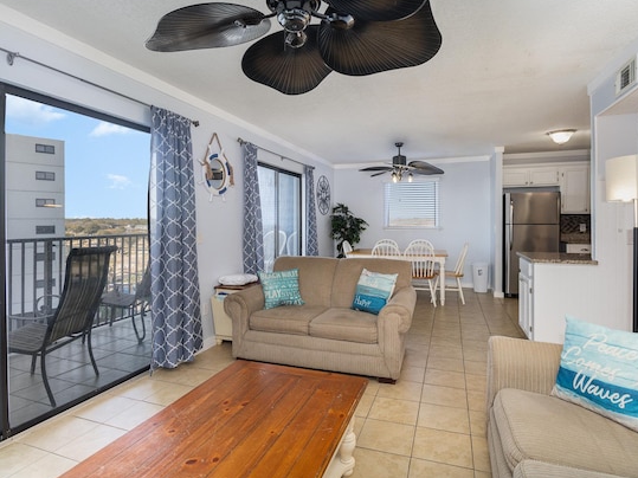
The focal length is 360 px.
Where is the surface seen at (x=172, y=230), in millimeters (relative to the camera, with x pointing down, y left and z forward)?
(-76, 1235, 3042)

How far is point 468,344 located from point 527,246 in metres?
2.99

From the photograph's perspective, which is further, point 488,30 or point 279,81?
point 488,30

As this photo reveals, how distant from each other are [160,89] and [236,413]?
2.73 metres

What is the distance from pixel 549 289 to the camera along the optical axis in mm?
3173

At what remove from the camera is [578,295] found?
122 inches

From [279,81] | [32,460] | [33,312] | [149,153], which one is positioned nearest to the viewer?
[279,81]

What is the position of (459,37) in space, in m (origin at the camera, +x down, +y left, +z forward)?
(-1.33, -0.93, 2.34)

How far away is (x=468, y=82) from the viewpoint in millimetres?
3080

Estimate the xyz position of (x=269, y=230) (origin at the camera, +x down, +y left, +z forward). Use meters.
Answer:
(-0.13, 0.70, 5.09)

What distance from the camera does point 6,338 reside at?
2.12m

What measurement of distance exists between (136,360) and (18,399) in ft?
2.98

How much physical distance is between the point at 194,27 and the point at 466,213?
20.5ft

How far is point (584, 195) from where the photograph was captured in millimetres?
5797

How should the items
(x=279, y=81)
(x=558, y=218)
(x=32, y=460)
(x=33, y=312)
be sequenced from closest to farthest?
(x=279, y=81)
(x=32, y=460)
(x=33, y=312)
(x=558, y=218)

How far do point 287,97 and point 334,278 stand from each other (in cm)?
183

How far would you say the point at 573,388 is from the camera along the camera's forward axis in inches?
59.6

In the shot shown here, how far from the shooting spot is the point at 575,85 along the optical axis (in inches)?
125

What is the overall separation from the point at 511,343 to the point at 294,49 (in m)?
1.71

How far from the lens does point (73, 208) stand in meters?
2.48

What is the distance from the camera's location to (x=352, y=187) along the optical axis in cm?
741

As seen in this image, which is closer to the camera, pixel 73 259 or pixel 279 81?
pixel 279 81

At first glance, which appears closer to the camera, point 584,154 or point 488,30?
point 488,30
